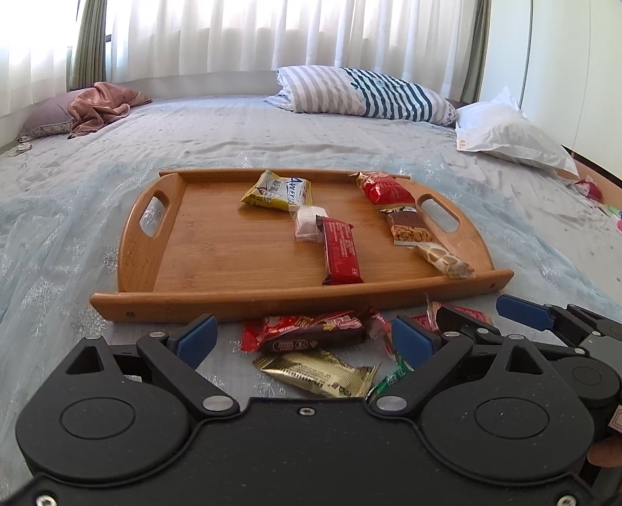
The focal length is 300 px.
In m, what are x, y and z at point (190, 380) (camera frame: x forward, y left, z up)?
(0.068, 0.031, -0.034)

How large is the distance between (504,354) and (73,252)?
342mm

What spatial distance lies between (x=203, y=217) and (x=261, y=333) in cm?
17.6

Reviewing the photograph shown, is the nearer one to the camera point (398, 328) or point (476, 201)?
point (398, 328)

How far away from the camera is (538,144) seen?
79.2 cm

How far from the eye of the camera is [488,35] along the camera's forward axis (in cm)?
121.8

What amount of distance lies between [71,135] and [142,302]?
0.924 meters

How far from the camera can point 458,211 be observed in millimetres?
330

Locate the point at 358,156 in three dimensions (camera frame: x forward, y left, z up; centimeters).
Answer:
(54.7, -9.1, 18.6)

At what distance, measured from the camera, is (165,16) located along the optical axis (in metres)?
1.060

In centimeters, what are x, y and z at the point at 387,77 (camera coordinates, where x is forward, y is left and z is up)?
(132.3, -40.2, 91.5)

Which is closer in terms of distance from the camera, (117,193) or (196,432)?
(196,432)

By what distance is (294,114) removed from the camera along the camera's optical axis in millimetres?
1008

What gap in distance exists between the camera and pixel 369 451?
4.7cm

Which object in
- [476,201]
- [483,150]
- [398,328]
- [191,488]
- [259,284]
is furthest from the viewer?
[483,150]

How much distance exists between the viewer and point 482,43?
4.274ft

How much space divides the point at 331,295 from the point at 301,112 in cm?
102.4

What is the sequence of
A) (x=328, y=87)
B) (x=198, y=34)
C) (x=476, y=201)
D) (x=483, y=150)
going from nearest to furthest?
(x=476, y=201)
(x=483, y=150)
(x=328, y=87)
(x=198, y=34)

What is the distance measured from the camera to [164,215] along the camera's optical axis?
289 mm

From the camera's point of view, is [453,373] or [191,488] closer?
[191,488]

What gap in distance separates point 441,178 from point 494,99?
4.505 feet

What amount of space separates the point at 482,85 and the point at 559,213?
1386 millimetres

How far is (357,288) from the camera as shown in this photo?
214 mm
